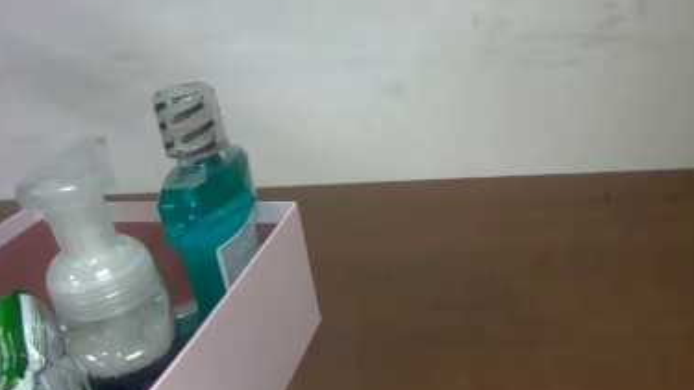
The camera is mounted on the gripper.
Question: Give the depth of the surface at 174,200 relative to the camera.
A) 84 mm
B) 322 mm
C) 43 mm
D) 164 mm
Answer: B

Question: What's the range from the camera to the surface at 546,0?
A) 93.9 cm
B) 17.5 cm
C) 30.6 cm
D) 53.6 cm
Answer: D

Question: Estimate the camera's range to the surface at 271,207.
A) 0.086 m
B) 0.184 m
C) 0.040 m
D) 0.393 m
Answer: D

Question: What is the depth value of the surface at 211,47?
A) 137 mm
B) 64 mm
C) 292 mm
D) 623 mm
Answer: D

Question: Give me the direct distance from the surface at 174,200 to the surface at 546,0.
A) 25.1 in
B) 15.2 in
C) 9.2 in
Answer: B

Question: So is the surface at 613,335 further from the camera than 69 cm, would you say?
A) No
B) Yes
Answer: A

